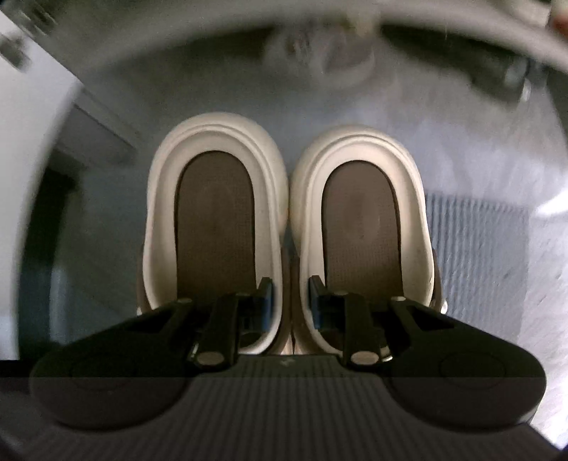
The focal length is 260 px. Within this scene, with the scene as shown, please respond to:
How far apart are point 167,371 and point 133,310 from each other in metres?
0.348

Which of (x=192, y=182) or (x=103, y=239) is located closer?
(x=192, y=182)

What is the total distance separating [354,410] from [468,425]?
0.025 metres

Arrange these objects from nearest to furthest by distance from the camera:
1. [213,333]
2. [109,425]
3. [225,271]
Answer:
[109,425], [213,333], [225,271]

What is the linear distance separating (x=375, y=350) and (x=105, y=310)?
43.2 cm

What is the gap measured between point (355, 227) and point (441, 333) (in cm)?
10.2

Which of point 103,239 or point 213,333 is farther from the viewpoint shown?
point 103,239

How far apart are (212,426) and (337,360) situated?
0.114 ft

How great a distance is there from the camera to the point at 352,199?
6.33 inches

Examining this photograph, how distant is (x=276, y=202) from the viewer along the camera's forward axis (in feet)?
0.498

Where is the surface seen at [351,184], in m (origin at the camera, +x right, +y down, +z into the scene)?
(0.039, -0.034, 0.160)

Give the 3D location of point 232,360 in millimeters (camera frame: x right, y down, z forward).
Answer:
(-14, 31, 60)

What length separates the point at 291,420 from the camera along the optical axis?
42 mm

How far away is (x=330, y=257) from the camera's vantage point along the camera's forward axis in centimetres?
15.9

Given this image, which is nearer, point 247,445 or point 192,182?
point 247,445

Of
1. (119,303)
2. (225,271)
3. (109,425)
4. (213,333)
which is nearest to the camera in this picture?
(109,425)

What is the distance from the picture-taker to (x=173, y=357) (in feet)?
0.189

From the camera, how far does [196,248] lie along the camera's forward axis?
16.1cm

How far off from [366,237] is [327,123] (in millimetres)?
229

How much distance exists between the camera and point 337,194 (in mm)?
160

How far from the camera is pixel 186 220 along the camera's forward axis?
16.3cm

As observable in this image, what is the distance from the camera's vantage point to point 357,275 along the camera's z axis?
15.9 centimetres

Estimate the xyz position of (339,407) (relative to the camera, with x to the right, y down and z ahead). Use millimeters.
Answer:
(10, 34, 44)
